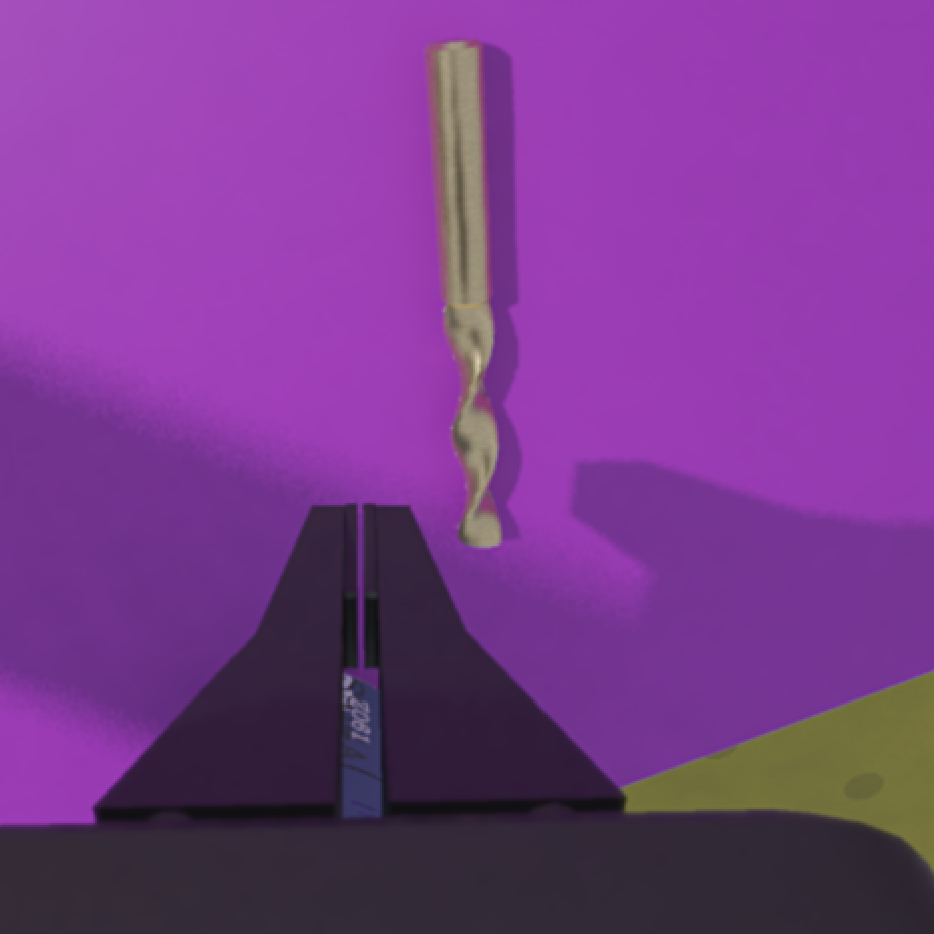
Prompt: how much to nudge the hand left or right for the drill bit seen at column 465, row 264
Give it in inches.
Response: right 0.9 in

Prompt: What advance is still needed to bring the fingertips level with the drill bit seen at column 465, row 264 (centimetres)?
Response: around 5.9 cm

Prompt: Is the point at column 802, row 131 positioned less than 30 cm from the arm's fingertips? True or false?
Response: true

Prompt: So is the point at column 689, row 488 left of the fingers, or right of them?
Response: right

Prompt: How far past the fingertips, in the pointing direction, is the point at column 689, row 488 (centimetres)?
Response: around 7.2 cm

